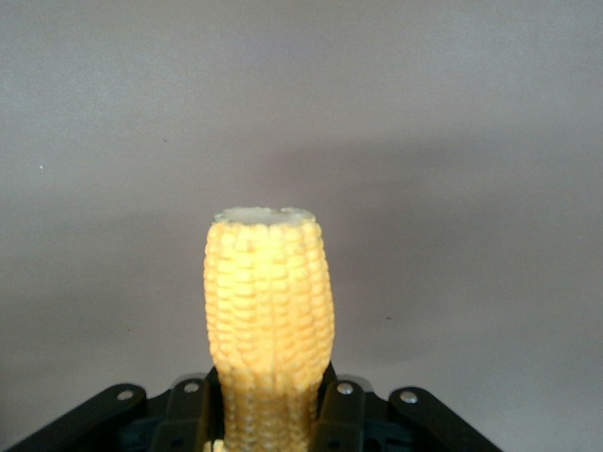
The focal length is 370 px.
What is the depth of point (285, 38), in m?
0.240
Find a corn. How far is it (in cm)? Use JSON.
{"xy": [268, 298], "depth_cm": 11.5}
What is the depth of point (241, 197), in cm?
26.7
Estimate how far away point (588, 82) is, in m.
0.273
